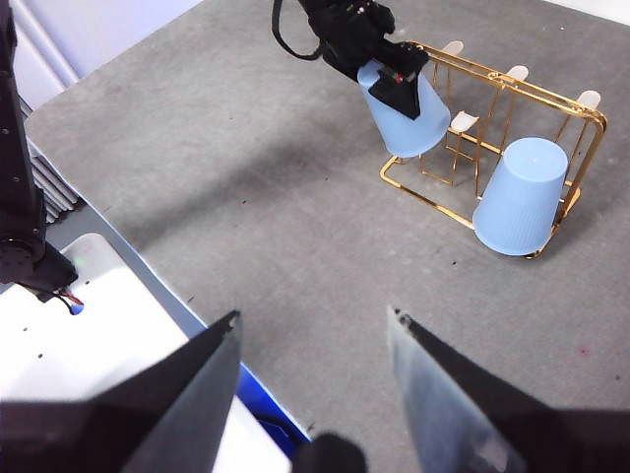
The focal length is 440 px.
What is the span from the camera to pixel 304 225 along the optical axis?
59.7cm

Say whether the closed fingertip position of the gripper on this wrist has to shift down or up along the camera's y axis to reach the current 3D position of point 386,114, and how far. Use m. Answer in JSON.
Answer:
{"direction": "up", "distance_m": 0.158}

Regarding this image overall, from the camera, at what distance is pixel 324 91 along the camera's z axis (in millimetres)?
734

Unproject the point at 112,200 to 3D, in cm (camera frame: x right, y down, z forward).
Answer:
(-31.5, -5.2, 66.8)

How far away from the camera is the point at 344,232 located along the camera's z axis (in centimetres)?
58.2

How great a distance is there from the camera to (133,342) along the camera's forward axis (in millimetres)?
539

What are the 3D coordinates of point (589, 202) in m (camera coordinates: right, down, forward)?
(0.329, -0.040, 0.552)

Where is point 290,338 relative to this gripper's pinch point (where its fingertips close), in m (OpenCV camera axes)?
(-0.038, 0.090, 0.391)

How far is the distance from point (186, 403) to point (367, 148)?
598mm

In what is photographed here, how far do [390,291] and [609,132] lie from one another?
37.9cm

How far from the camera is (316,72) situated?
2.501 feet

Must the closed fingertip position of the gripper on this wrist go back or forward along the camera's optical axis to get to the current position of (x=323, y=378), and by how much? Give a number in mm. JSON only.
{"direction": "forward", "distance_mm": 361}

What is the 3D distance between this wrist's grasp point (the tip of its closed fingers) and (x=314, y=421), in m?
0.377

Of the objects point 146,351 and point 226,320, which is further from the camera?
point 146,351

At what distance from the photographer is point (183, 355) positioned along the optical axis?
0.097m

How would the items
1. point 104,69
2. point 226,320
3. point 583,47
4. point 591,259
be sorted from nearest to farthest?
point 226,320 < point 591,259 < point 583,47 < point 104,69

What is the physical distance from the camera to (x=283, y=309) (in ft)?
1.755

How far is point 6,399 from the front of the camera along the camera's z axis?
517 millimetres

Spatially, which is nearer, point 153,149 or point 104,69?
point 153,149

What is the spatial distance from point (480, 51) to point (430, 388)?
751 mm

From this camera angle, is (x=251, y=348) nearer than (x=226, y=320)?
No

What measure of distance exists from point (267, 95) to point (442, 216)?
37.1 cm

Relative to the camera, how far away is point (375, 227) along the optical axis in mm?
579

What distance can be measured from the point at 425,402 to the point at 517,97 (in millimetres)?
666

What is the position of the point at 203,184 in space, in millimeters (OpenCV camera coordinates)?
(-178, -75, 661)

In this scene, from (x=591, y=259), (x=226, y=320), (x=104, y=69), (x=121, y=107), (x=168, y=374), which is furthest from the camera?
(x=104, y=69)

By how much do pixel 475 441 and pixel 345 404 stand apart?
412 millimetres
